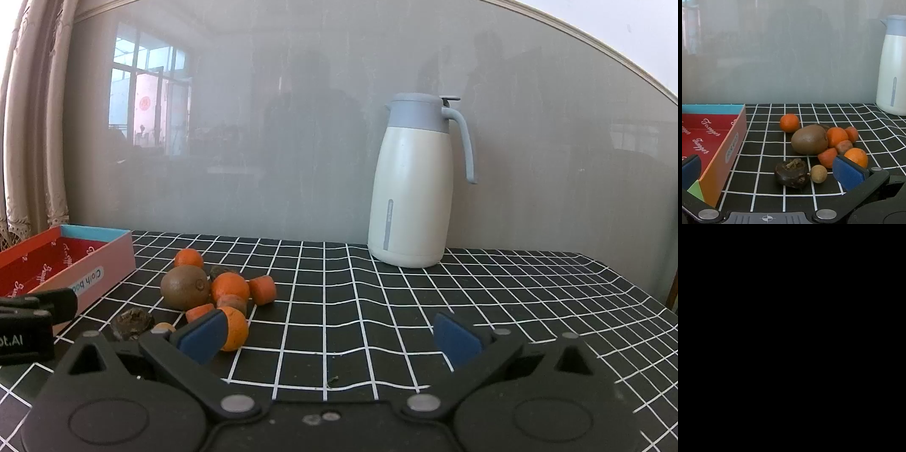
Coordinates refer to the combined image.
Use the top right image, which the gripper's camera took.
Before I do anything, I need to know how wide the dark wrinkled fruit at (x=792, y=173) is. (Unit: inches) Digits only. 1.7
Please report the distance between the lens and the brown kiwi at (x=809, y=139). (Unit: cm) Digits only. 30.4
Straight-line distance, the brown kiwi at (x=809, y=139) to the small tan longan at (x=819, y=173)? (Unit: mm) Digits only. 64
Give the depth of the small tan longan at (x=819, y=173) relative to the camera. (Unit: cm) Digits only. 25.3
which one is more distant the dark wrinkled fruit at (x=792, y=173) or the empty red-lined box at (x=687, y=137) empty red-lined box
